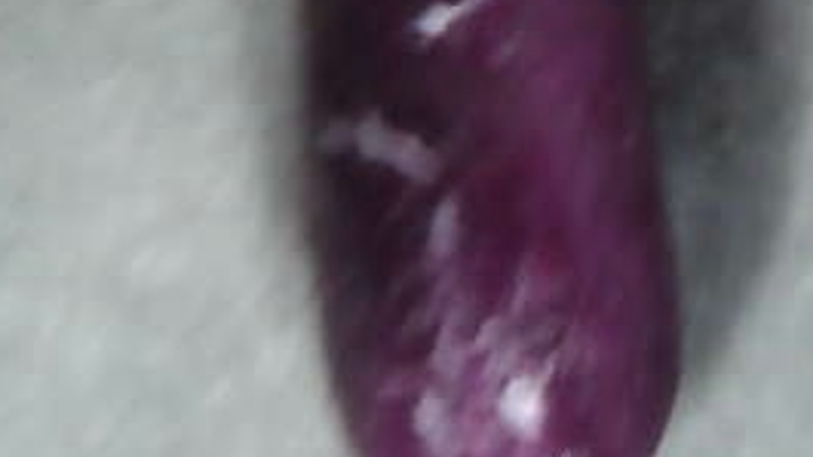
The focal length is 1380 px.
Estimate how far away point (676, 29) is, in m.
0.165
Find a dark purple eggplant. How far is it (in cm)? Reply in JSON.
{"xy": [492, 237], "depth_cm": 13.9}
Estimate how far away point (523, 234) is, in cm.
13.9
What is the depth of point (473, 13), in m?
0.135
